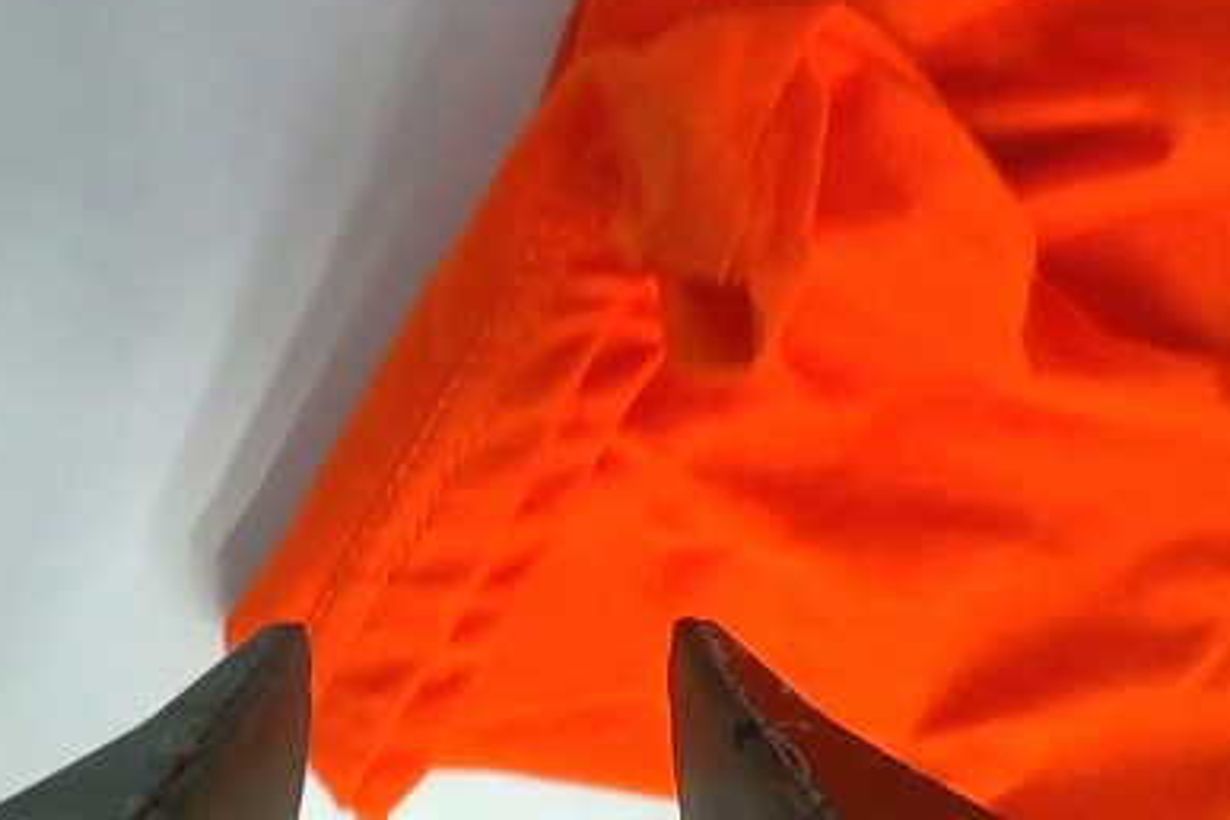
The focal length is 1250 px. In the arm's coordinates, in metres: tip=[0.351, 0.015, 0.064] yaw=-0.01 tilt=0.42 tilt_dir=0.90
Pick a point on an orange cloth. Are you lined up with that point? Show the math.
Orange cloth: at (974, 290)
Going straight down, the gripper lands at: (432, 519)
Gap right in the image ≈ 0.076 m
Gap up in the image ≈ 0.028 m
Image right, in the arm's axes = (cos(yaw), sin(yaw)) = (cos(-0.01), sin(-0.01)) = (1.000, -0.010)
Image up, in the arm's axes = (-sin(yaw), cos(yaw)) = (0.010, 1.000)
Move = gap right · image right + gap up · image up = 0.076 · (1.000, -0.010) + 0.028 · (0.010, 1.000) = (0.076, 0.027) m
New position = tip + move = (0.351, 0.015) + (0.076, 0.027) = (0.427, 0.042) m
Distance to move = √(0.076² + 0.027²) = 0.081 m
Lined up (within 0.02 m)? 0.081 ≥ 0.02, so no
